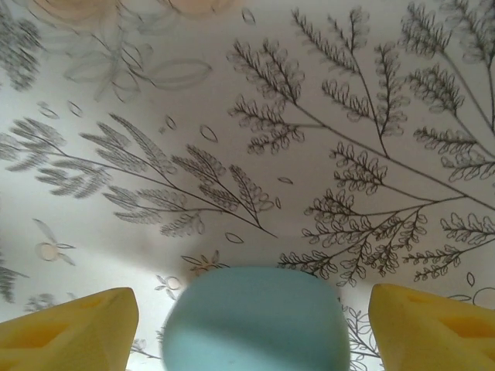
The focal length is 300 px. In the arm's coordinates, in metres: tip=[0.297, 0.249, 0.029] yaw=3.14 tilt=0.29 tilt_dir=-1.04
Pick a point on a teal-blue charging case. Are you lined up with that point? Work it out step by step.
Teal-blue charging case: at (255, 324)
Where the gripper would land: (253, 300)
Gap right in the image ≈ 0.002 m
Gap up in the image ≈ -0.002 m
Image right, in the arm's axes = (cos(yaw), sin(yaw)) = (cos(3.14), sin(3.14)) = (-1.000, 0.002)
Image up, in the arm's axes = (-sin(yaw), cos(yaw)) = (-0.002, -1.000)
Move = gap right · image right + gap up · image up = 0.002 · (-1.000, 0.002) + (-0.002) · (-0.002, -1.000) = (-0.002, 0.002) m
New position = tip + move = (0.297, 0.249) + (-0.002, 0.002) = (0.295, 0.251) m
Length of the move = √((-0.002)² + 0.002²) = 0.003 m
Lined up (within 0.02 m)? 0.003 < 0.02, so yes
